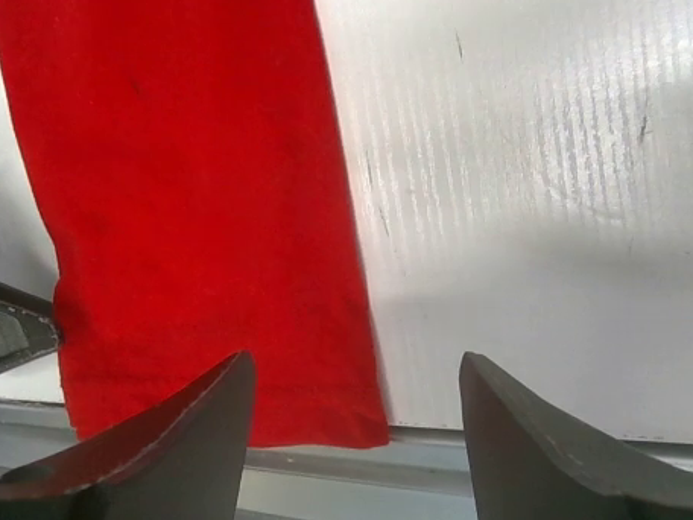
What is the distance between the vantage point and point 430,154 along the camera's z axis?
7.61 inches

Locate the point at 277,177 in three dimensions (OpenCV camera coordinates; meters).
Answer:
(-0.025, -0.031, 0.221)

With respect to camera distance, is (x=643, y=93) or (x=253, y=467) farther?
(x=253, y=467)

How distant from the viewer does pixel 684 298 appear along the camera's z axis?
16.5 cm

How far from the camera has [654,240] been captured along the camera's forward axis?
16.7 cm

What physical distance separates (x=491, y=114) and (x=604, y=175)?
38mm

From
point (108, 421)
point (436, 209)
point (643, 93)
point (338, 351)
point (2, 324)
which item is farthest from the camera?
point (108, 421)

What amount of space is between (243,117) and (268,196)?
0.031 m

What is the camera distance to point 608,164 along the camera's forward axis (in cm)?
17.1

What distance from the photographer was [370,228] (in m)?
0.209

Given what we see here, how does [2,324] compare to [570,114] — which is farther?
[2,324]

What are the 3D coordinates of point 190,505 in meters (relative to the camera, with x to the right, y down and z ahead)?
(-0.025, 0.040, 0.094)

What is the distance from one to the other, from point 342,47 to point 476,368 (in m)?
0.122

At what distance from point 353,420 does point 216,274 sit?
80mm

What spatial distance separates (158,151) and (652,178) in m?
0.183

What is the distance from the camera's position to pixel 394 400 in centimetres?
21.4

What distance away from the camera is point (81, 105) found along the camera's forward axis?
0.861 feet

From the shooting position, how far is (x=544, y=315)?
0.185 m

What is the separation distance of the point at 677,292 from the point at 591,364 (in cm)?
3.2

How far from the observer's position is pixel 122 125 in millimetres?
254

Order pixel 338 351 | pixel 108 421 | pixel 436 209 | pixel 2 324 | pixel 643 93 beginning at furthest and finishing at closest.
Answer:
pixel 108 421 → pixel 2 324 → pixel 338 351 → pixel 436 209 → pixel 643 93

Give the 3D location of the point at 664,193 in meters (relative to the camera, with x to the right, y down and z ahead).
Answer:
(0.089, -0.019, 0.164)

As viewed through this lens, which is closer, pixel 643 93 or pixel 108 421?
pixel 643 93
